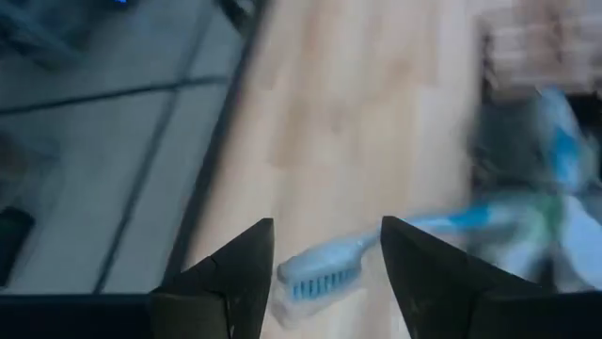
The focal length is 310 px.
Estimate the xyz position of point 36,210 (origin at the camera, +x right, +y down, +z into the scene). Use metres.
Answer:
(-1.980, 0.282, 2.236)

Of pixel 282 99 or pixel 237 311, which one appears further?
pixel 282 99

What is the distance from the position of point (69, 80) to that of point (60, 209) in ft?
5.012

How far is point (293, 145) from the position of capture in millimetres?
350

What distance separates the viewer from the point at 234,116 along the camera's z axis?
412 millimetres

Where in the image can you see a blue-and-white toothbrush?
[324, 263]

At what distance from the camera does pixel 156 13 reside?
2730 millimetres

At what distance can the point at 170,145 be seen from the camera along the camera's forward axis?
1867 millimetres

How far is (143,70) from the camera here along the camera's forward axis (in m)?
2.403

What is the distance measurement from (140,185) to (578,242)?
2.038m

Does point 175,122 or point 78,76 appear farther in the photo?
point 78,76

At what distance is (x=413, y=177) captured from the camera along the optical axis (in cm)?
27.6

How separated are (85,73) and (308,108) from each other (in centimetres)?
333.1

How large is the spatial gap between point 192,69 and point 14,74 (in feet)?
9.691

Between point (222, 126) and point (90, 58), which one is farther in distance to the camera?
point (90, 58)

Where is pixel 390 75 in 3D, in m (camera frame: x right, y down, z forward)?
(0.096, -0.105, 0.331)

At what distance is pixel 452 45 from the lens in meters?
0.313

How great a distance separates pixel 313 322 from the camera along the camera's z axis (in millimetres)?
262
